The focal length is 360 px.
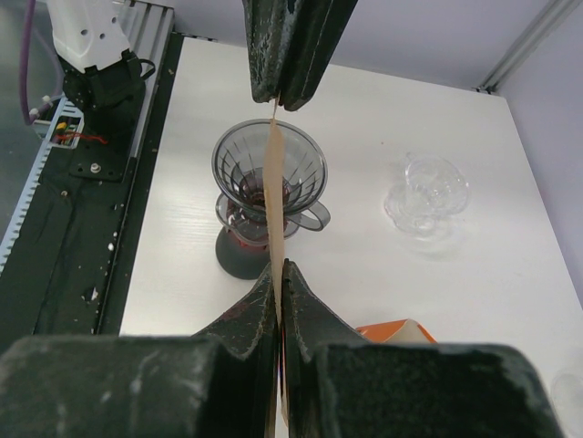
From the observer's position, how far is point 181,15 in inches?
27.82

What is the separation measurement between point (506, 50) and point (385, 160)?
0.427 m

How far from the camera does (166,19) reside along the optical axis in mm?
680

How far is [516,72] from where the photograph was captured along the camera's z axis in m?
0.783

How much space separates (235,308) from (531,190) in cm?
76.5

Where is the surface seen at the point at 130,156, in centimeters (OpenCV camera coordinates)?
(-24.0, -9.8, 53.1)

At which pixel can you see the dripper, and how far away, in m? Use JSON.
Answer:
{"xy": [239, 164], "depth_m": 0.353}

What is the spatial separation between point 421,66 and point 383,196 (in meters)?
0.407

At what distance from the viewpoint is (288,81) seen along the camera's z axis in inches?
3.67

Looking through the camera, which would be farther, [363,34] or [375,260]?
[363,34]

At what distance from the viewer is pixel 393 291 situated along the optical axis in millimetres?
525

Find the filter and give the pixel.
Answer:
(272,196)

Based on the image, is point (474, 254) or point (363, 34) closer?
point (474, 254)

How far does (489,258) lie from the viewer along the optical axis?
0.590m

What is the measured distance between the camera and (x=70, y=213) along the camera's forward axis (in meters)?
0.470

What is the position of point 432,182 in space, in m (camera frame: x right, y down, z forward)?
(0.251, -0.071, 0.635)

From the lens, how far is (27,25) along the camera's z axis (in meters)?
0.364

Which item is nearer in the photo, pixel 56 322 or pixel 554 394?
pixel 56 322

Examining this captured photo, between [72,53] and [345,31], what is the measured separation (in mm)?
542
